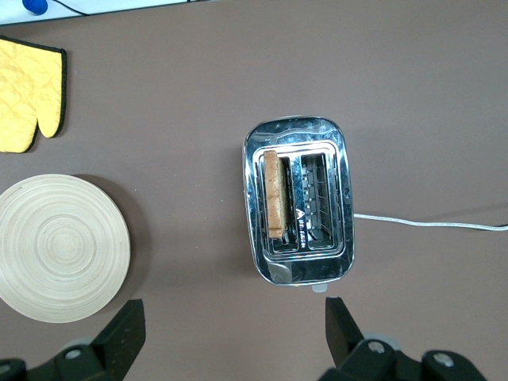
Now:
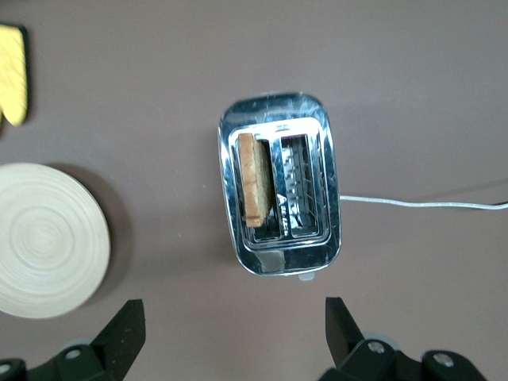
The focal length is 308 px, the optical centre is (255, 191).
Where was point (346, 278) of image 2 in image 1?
[355, 293]
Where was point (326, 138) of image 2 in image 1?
[342, 158]
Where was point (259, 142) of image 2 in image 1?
[280, 160]
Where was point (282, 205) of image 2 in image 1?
[300, 219]
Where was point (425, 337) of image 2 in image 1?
hidden
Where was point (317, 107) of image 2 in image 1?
[334, 130]
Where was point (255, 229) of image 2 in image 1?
[274, 241]
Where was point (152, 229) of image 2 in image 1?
[171, 240]
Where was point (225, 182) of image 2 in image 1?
[248, 196]
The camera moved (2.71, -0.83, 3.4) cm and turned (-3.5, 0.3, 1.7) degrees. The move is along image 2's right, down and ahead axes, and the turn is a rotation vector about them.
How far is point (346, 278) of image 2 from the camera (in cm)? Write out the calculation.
In image 1: (355, 293)
Lens distortion: small
Without the rotation = (355, 293) rotated by (3.5, -0.3, -1.7) degrees = (354, 269)
Shift in y = 269 - 278 = -9 px, too small to triangulate
Estimated depth ≈ 60.7 cm
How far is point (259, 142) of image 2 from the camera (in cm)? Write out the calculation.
In image 1: (280, 160)
Lens distortion: small
Without the rotation = (280, 160) rotated by (3.5, -0.3, -1.7) degrees = (277, 140)
Shift in x = 277 - 259 = 18 px
Pixels from centre = 277 - 255 = 22 px
Depth = (focal length * move right - pixels from centre * move ahead) / shift = (308 * 2.71 - 22 * 3.4) / 18 = (834.68 - 74.8) / 18 = 759.88 / 18 = 42.2 cm
